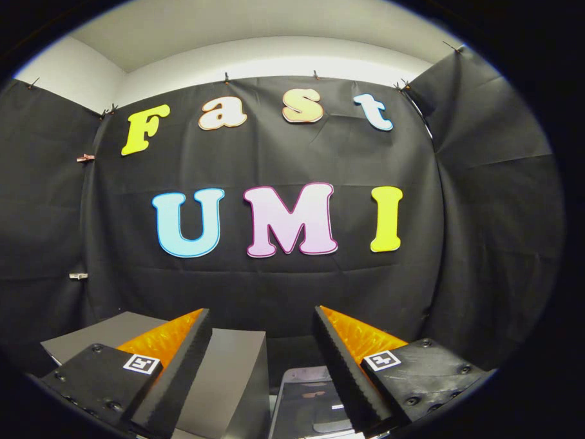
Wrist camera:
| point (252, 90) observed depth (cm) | 88.4 |
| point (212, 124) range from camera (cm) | 84.8 |
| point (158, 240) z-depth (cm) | 77.7 |
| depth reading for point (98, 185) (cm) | 76.9 |
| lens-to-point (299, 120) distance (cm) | 87.6 |
